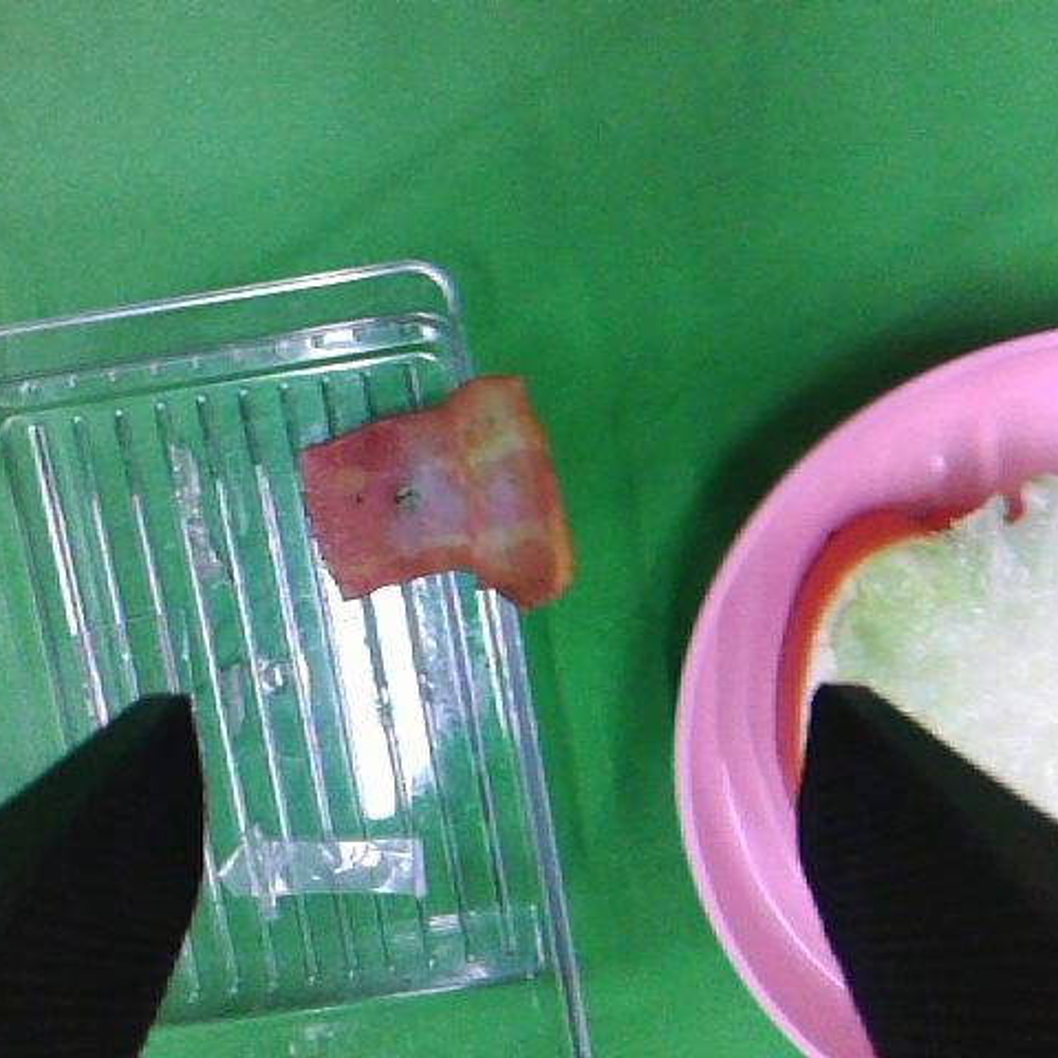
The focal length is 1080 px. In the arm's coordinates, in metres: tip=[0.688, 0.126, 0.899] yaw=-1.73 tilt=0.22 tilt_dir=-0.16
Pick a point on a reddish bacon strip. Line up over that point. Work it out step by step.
Reddish bacon strip: pixel (437, 490)
Where the gripper would land: (487, 572)
Offset right in the picture ~ -0.012 m
Offset up in the picture ~ 0.005 m
Picture right, in the arm's axes = (cos(yaw), sin(yaw)) = (cos(-1.73), sin(-1.73)) = (-0.159, -0.987)
Picture up, in the arm's axes = (-sin(yaw), cos(yaw)) = (0.987, -0.159)
Move = offset right * picture right + offset up * picture up = -0.012 * (-0.159, -0.987) + 0.005 * (0.987, -0.159) = (0.007, 0.011) m
Target = tip + move = (0.688, 0.126) + (0.007, 0.011) = (0.695, 0.137) m
Length of the move = sqrt(0.007**2 + 0.011**2) = 0.013 m
Lined up to begin with (within 0.02 m)? 0.013 < 0.02, so yes
